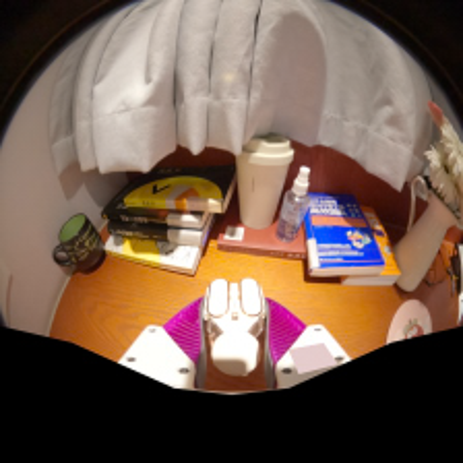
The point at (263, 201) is 9 centimetres above the work surface.
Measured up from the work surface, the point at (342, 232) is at 6 centimetres.
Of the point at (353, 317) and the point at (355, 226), the point at (353, 317) is lower.
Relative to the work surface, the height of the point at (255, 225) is 4 centimetres.
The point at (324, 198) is 6 centimetres above the work surface.
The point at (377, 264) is 6 centimetres above the work surface.
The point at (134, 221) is 6 centimetres above the work surface.
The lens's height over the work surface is 26 centimetres.
